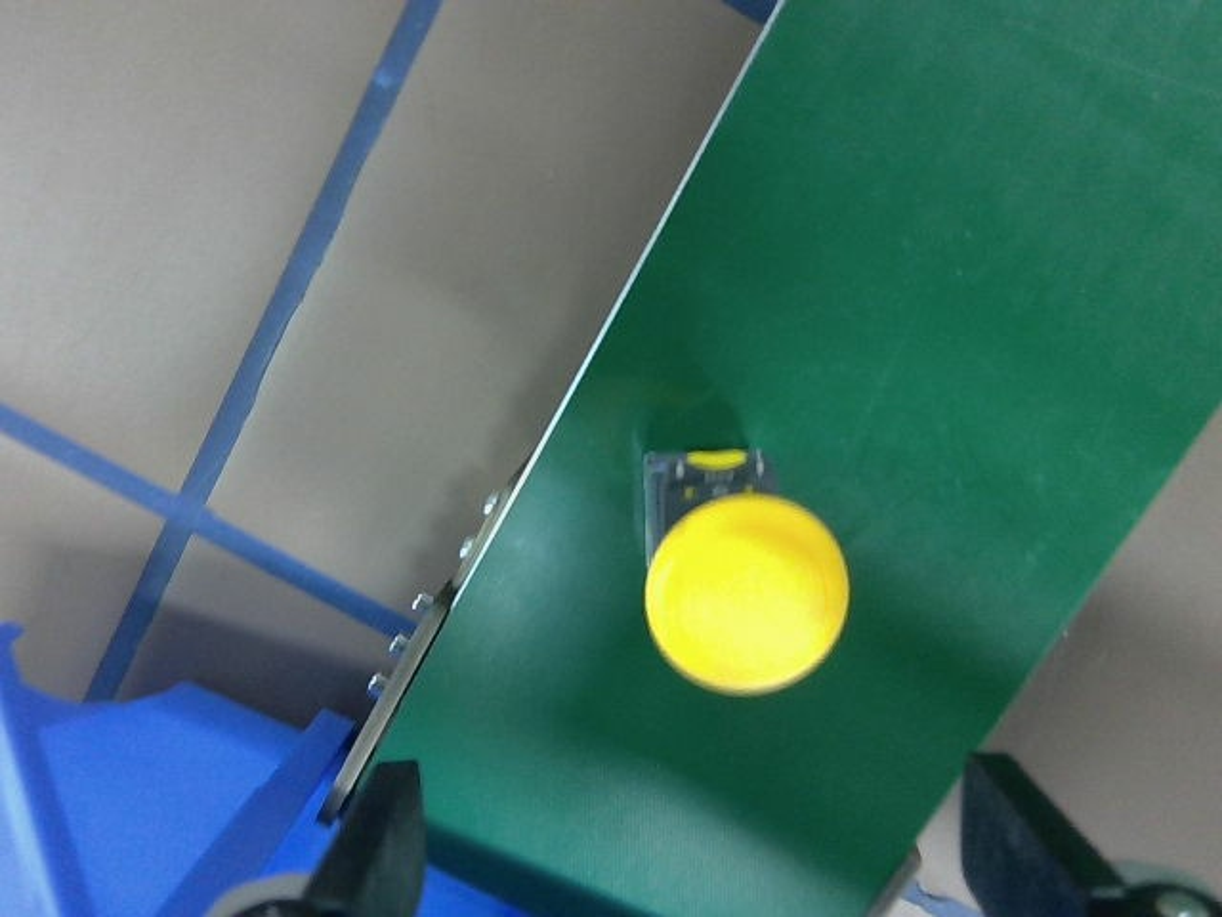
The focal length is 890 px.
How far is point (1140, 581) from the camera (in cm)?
31.0
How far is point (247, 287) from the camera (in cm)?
30.0
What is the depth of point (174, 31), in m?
0.286
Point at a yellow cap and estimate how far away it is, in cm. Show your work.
Pixel: (749, 574)
Edge pixels: (746, 493), (746, 694)
Apparent size = 694 - 493 = 201 px
Physical size: about 3.9 cm
Distance = focal length * physical size / apparent size = 890 * 3.9 / 201 = 17.3 cm
